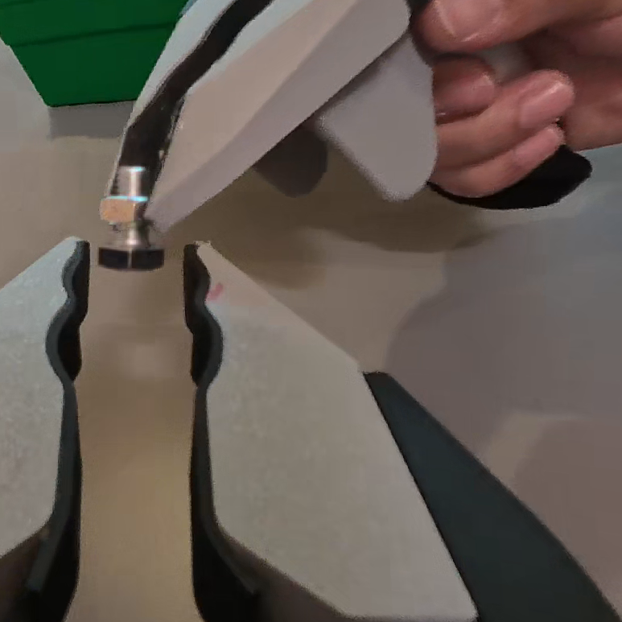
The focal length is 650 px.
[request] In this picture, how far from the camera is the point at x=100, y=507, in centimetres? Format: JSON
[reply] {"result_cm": 22.8}
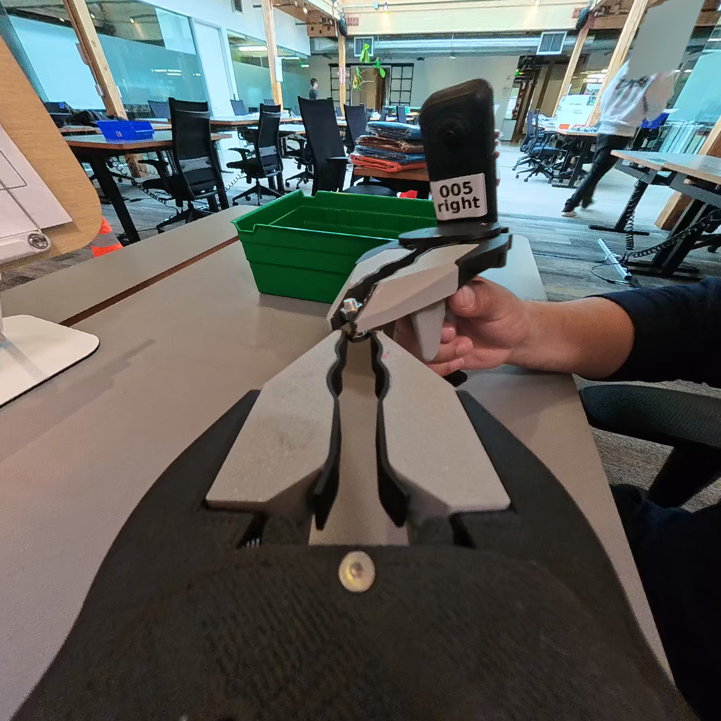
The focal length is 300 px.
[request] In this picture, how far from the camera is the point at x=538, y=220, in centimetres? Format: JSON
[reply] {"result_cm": 355.1}
